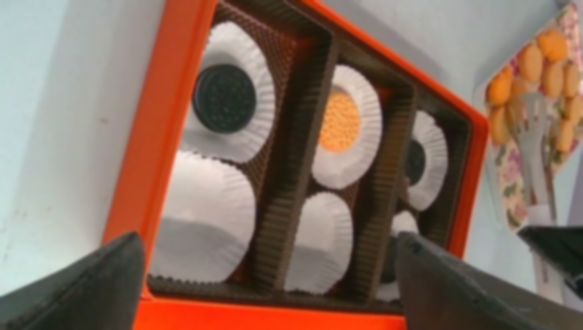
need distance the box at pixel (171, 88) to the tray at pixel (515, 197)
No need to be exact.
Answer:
A string stretched from the box at pixel (171, 88) to the tray at pixel (515, 197) would measure 54 cm.
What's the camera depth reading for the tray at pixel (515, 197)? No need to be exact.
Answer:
The distance from the camera to the tray at pixel (515, 197) is 64 cm.
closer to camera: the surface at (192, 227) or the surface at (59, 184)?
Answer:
Looking at the surface at (192, 227) and the surface at (59, 184), what sits nearer the lens is the surface at (59, 184).
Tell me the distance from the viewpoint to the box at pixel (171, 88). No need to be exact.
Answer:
From the viewpoint of this photo, the box at pixel (171, 88) is 25 cm away.
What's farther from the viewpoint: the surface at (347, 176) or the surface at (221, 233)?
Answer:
Between the surface at (347, 176) and the surface at (221, 233), the greater distance from the camera belongs to the surface at (347, 176).
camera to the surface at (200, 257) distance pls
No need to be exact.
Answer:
Relative to the camera, the surface at (200, 257) sits at a depth of 31 cm.
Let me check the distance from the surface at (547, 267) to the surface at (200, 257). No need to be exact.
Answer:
The surface at (200, 257) lies at a distance from the surface at (547, 267) of about 34 cm.
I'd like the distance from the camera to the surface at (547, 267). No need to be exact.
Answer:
Looking through the camera, the surface at (547, 267) is about 45 cm away.
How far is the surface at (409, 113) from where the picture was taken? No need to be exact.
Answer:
Relative to the camera, the surface at (409, 113) sits at a depth of 39 cm.
